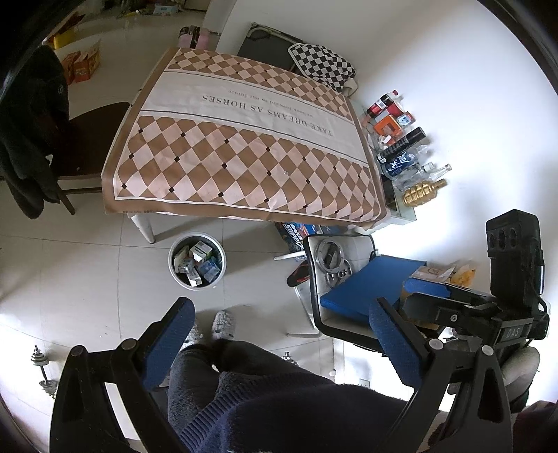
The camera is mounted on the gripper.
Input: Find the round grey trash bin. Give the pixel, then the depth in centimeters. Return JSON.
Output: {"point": [197, 260], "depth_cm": 85.6}
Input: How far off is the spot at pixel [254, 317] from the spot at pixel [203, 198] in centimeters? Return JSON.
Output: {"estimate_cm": 85.0}
